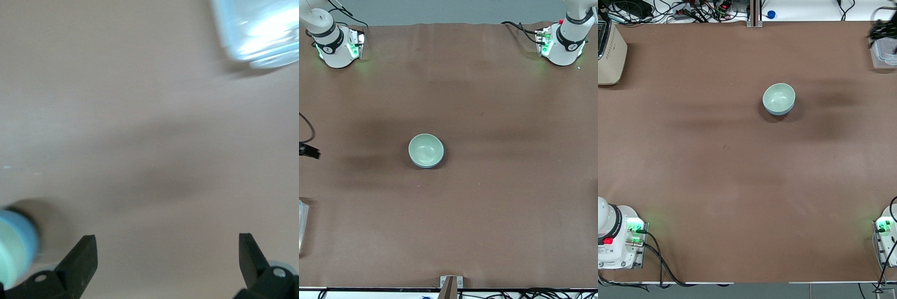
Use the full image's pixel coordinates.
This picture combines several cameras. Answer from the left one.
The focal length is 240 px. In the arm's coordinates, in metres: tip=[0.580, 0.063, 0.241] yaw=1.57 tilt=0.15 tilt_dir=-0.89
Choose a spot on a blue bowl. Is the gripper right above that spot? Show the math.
Blue bowl: pixel (25, 232)
Spot straight below the gripper: (192, 157)
Gap right in the picture ≈ -0.289 m
Gap up in the picture ≈ -0.130 m
Picture right, in the arm's axes = (cos(yaw), sin(yaw)) = (cos(1.57), sin(1.57)) = (0.001, 1.000)
Picture up, in the arm's axes = (-sin(yaw), cos(yaw)) = (-1.000, 0.001)
Move = gap right × picture right + gap up × picture up = -0.289 × (0.001, 1.000) + (-0.130) × (-1.000, 0.001) = (0.130, -0.289) m
Target = tip + move = (0.580, 0.063) + (0.130, -0.289) = (0.710, -0.226) m
Length of the move = √(0.130² + (-0.289)²) = 0.317 m
Lined up (within 0.02 m)? 0.317 ≥ 0.02, so no
